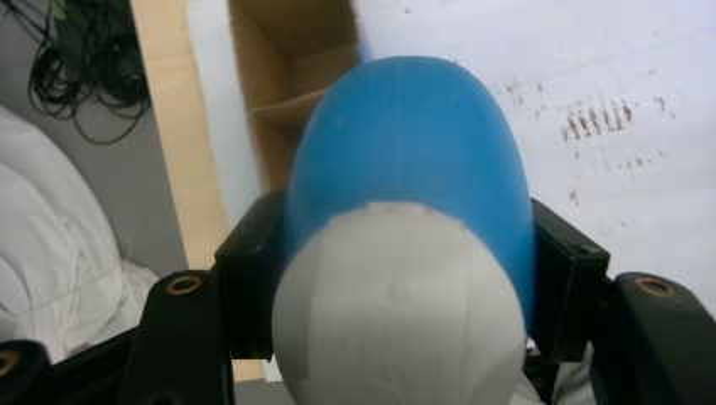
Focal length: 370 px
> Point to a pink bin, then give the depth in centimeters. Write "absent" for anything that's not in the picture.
absent
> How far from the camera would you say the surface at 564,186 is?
Approximately 40.3 cm.
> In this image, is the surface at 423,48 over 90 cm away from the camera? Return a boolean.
False
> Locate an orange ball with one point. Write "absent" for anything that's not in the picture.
absent
